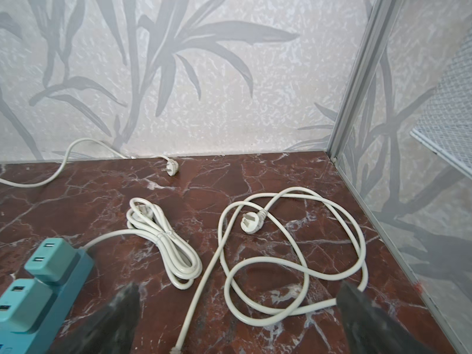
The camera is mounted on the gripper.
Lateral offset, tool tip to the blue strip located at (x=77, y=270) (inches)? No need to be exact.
left by 9

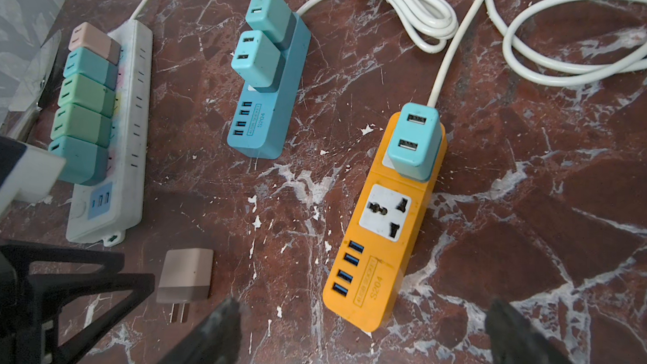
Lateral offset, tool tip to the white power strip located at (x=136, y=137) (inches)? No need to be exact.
left by 12

